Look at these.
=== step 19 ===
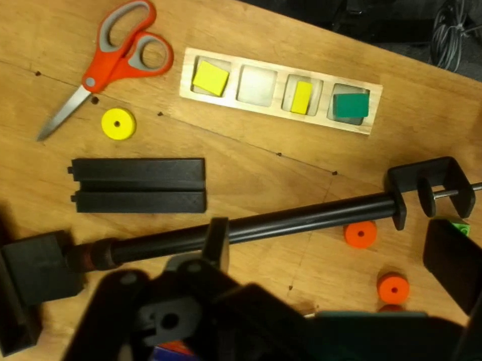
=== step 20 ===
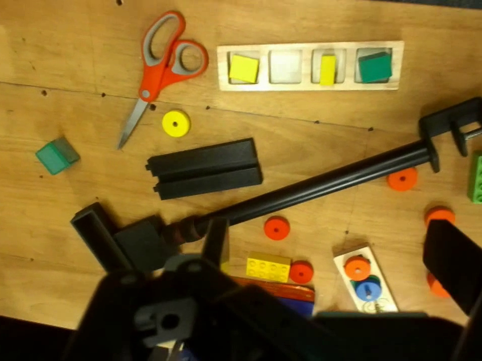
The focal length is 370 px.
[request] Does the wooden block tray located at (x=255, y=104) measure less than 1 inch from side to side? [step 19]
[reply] no
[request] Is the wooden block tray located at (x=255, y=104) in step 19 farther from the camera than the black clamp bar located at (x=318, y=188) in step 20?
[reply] no
